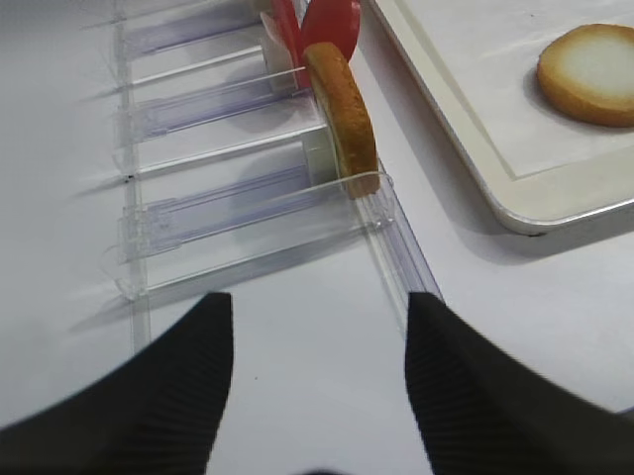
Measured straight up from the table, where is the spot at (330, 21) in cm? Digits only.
5.4
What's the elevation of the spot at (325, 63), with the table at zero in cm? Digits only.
10.0
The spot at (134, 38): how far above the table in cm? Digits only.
0.0
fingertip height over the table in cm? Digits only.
16.1
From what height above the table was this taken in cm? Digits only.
27.7
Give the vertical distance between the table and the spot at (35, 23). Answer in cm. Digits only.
0.0
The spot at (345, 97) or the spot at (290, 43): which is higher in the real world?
spot at (345, 97)
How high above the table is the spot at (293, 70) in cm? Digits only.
3.1
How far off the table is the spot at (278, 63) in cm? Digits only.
3.6
